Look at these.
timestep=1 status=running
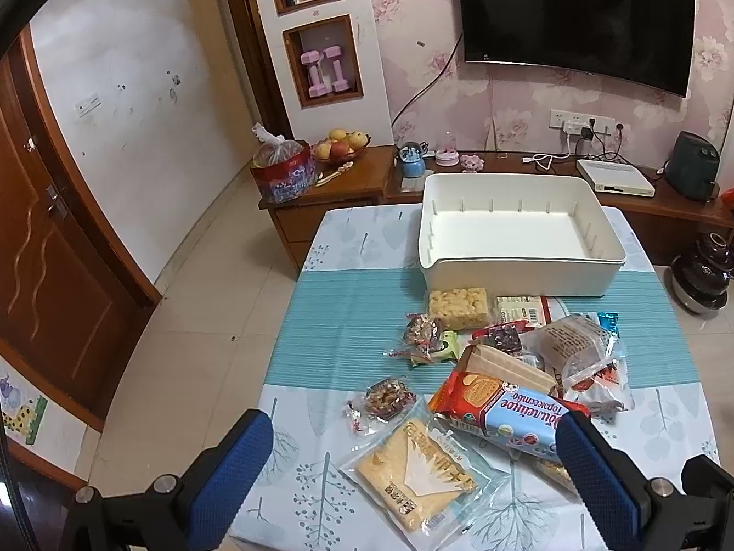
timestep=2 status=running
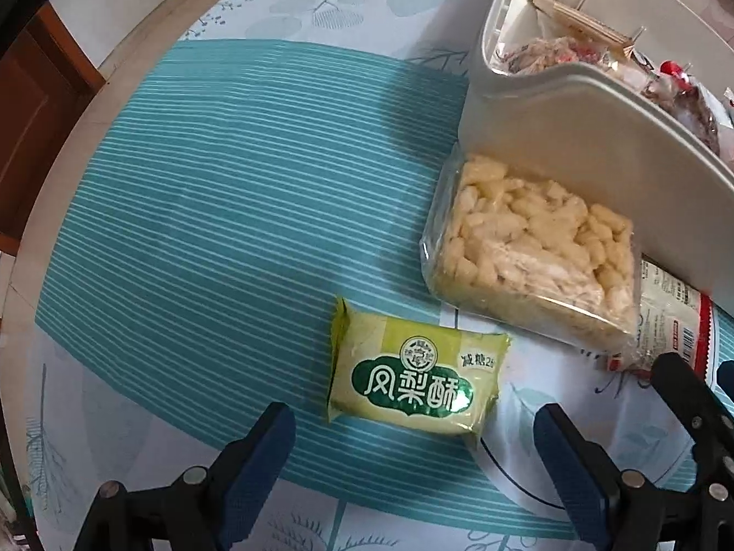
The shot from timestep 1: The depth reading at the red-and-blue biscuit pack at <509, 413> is 0.318 meters.
